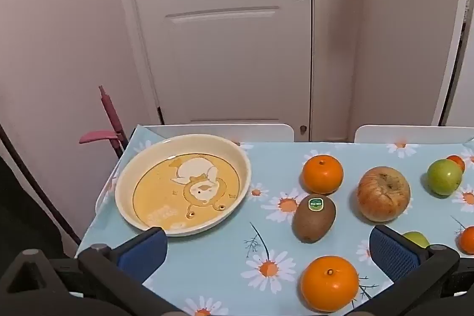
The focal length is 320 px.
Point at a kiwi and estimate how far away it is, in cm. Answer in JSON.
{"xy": [314, 215], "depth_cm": 37.8}
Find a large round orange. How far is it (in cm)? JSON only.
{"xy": [329, 283], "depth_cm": 29.3}
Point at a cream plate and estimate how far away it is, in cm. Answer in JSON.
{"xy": [183, 185], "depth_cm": 46.7}
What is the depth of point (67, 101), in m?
0.907
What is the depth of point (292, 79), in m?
1.412
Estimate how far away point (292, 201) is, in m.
0.442
